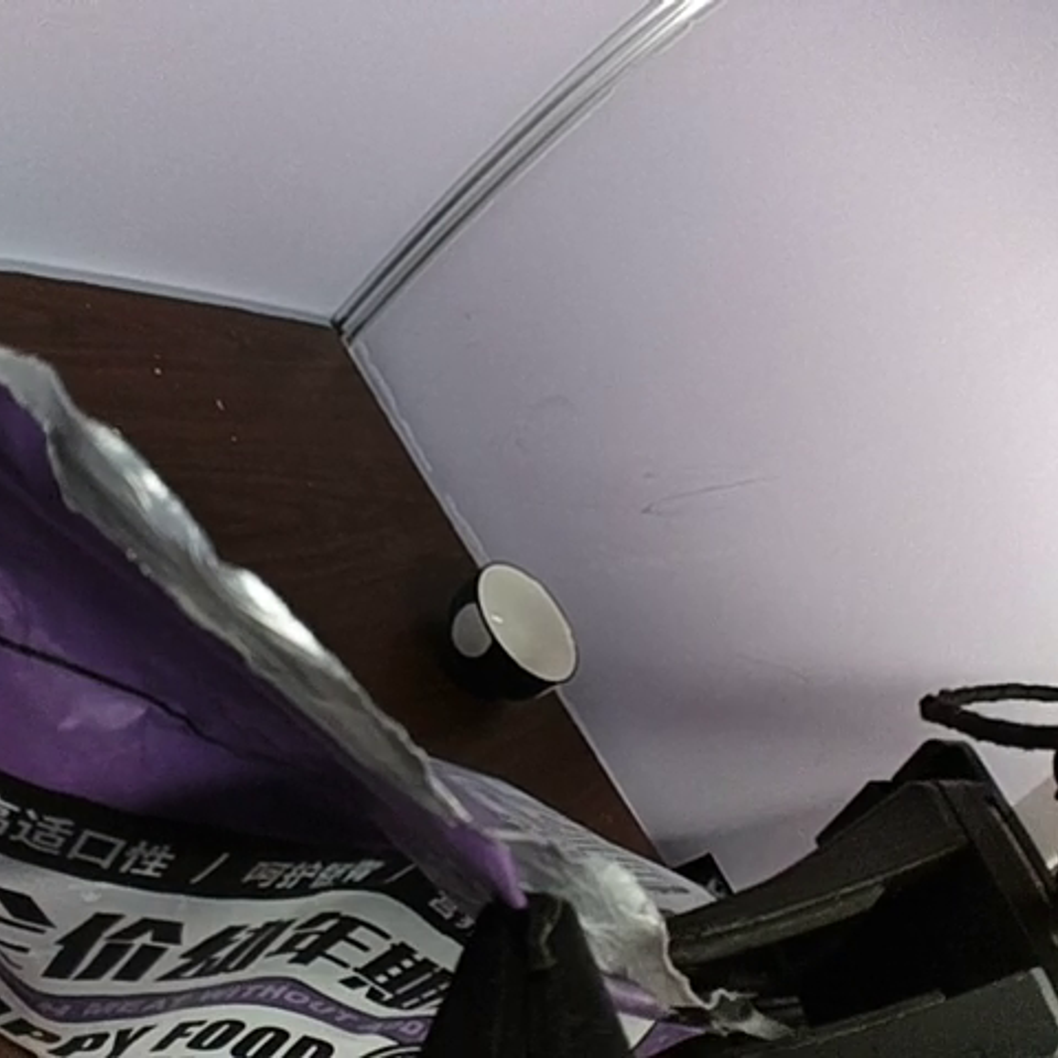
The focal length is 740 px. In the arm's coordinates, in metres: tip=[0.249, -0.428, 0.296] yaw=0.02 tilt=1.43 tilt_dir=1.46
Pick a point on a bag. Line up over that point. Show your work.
Bag: at (104, 799)
Where the gripper would land: (181, 1047)
Offset right in the picture ≈ -0.054 m
Offset up in the picture ≈ 0.013 m
Picture right, in the arm's axes = (cos(yaw), sin(yaw)) = (cos(0.02), sin(0.02)) = (1.000, 0.020)
Picture up, in the arm's axes = (-sin(yaw), cos(yaw)) = (-0.020, 1.000)
Move = offset right × picture right + offset up × picture up = -0.054 × (1.000, 0.020) + 0.013 × (-0.020, 1.000) = (-0.054, 0.012) m
New position = tip + move = (0.249, -0.428) + (-0.054, 0.012) = (0.195, -0.416) m
Length of the move = √((-0.054)² + 0.012²) = 0.055 m
Lined up before the move (within 0.02 m)? 0.055 ≥ 0.02, so no
